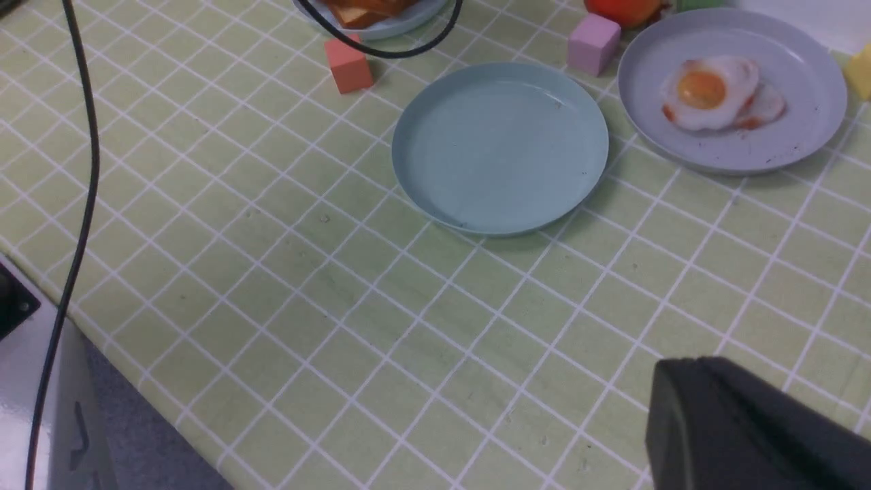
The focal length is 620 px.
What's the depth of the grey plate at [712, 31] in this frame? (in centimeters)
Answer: 58.3 cm
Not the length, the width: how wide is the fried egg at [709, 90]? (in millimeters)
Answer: 77 mm
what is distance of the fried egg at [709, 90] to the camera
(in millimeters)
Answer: 533 mm
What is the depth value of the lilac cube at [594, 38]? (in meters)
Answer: 0.559 m
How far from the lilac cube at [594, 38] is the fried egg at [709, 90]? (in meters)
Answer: 0.110 m
